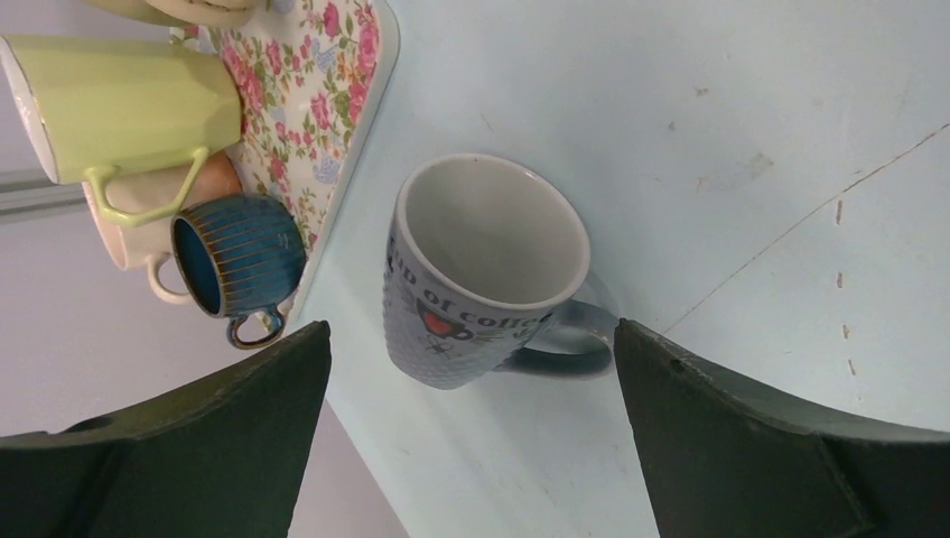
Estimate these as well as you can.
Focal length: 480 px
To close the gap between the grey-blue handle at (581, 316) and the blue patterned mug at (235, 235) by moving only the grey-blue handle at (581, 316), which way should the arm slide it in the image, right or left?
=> left
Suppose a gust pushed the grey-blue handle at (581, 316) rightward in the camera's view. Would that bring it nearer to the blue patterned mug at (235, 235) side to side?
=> no
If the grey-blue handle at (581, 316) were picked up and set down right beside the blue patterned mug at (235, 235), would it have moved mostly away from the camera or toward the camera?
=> away from the camera
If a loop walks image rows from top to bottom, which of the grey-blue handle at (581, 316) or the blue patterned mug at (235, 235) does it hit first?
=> the blue patterned mug
